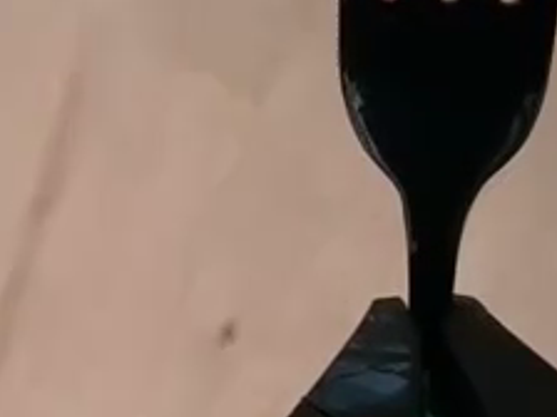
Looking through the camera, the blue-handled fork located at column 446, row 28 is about 9.7 cm away.
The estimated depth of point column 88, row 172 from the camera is 20.8 cm.
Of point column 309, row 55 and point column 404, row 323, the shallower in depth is point column 404, row 323.
